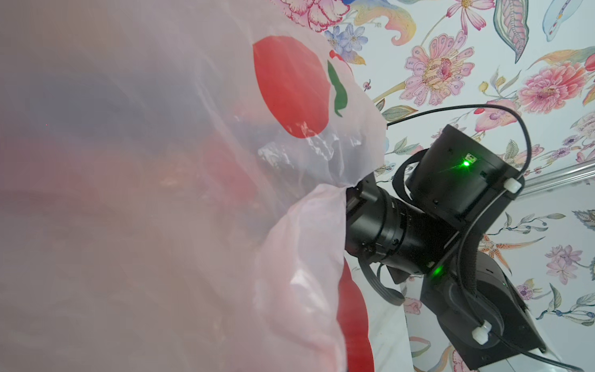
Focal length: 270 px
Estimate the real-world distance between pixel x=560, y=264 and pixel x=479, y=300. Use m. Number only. 0.723
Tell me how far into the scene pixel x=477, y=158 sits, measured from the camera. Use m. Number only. 0.191
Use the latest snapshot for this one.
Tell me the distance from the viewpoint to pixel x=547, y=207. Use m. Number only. 0.709
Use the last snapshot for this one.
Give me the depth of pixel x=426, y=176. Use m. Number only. 0.213
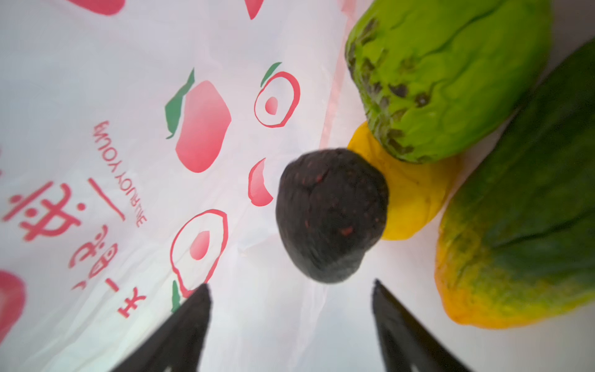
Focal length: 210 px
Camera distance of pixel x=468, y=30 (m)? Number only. 0.063
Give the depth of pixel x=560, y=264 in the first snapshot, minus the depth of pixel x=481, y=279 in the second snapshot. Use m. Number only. 0.555
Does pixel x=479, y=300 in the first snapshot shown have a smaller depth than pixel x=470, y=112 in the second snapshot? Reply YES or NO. NO
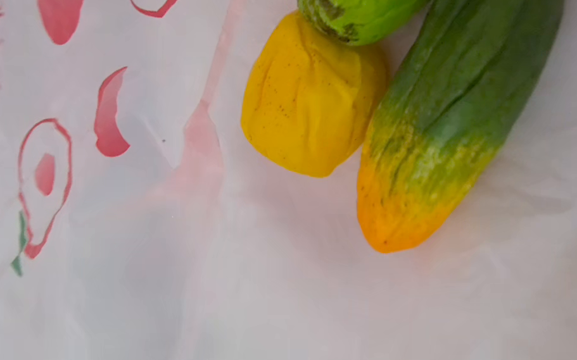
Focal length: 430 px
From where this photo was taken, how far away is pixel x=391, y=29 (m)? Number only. 0.191
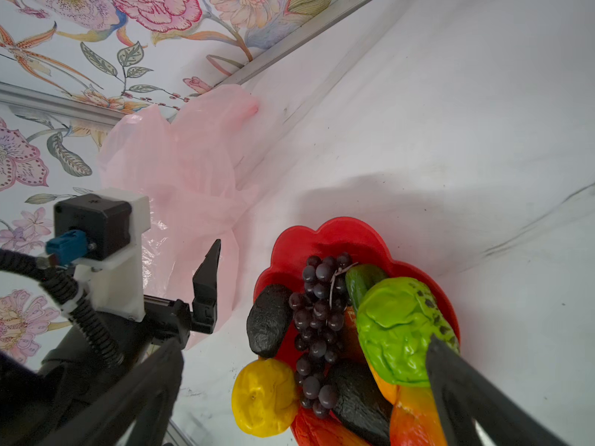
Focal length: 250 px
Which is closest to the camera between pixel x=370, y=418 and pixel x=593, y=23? pixel x=593, y=23
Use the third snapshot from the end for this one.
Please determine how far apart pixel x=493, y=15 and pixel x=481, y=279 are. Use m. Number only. 0.088
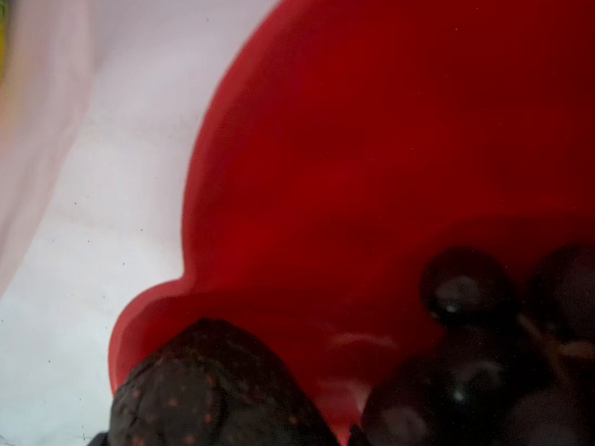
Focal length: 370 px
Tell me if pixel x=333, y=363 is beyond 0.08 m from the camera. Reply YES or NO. YES
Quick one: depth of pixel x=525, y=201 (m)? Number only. 0.094
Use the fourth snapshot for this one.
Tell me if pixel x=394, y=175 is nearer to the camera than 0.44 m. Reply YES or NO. YES
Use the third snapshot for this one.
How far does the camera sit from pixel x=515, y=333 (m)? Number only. 0.203
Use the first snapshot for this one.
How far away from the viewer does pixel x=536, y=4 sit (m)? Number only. 0.419
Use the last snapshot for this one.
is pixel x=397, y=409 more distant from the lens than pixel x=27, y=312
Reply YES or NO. NO
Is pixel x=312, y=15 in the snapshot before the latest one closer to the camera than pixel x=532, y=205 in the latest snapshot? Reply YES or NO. NO
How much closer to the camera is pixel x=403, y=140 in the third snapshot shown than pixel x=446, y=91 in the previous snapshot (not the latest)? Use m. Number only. 0.051
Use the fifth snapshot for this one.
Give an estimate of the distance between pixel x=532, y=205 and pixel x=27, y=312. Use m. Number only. 0.261
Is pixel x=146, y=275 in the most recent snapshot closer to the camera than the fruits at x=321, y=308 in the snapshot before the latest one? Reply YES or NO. YES
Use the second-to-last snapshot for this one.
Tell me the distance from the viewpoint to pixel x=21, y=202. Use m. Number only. 0.558
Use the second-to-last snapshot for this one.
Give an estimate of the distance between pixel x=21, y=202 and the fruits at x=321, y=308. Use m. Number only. 0.708
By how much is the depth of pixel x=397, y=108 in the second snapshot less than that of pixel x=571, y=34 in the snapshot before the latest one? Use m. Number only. 0.095
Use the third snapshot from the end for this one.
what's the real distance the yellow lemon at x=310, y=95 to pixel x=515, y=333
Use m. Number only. 0.142
